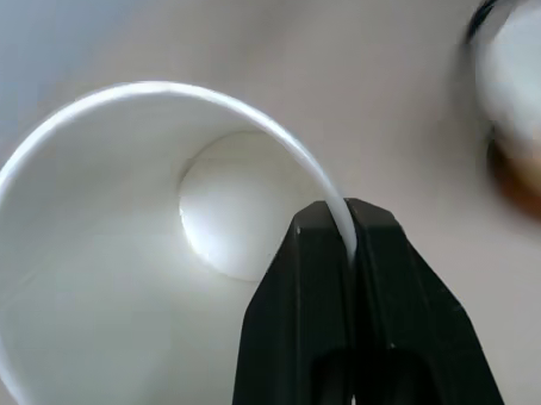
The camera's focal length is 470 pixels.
Point (31, 387) is at a depth of 7.8cm.
Seen from the camera, point (120, 259) lies at a depth of 12.1cm.
The depth of point (188, 296) is 13.8cm.
